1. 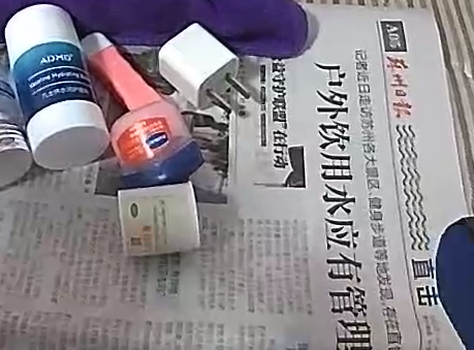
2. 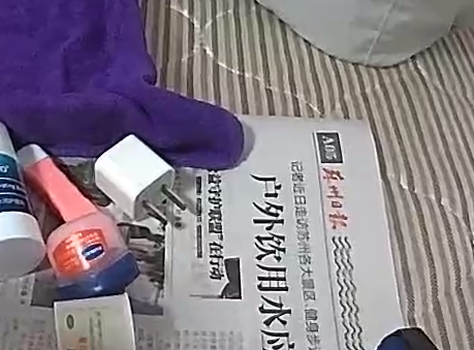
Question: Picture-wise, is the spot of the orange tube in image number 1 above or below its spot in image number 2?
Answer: above

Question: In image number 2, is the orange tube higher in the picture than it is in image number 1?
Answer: no

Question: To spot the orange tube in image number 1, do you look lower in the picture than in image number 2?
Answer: no

